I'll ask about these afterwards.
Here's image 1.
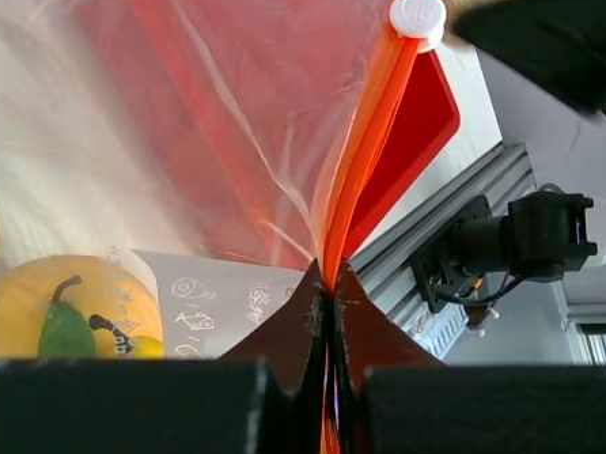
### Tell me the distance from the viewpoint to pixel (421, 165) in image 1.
0.441 m.

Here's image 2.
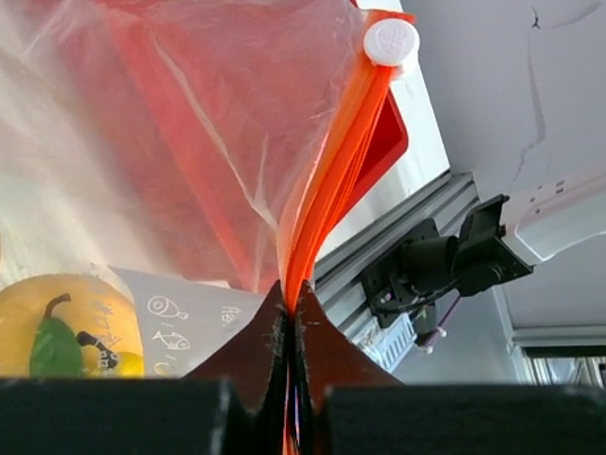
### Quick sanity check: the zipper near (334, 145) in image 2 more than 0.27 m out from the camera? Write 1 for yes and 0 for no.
0

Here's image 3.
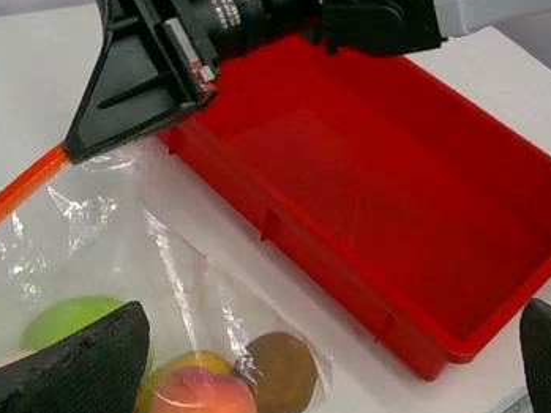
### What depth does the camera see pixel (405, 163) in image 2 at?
0.702 m.

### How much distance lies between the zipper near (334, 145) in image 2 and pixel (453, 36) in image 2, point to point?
0.763 m.

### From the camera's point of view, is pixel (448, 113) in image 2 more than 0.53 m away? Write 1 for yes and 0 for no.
1

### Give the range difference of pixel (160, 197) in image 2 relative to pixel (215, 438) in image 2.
0.301 m.

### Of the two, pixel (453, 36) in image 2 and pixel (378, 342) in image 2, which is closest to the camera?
Pixel (378, 342) in image 2.

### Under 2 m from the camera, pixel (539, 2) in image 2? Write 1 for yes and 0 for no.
1

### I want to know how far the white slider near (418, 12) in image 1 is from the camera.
0.131 m.

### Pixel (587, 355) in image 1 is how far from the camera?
0.912 m.

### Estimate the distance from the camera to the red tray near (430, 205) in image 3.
0.665 m.

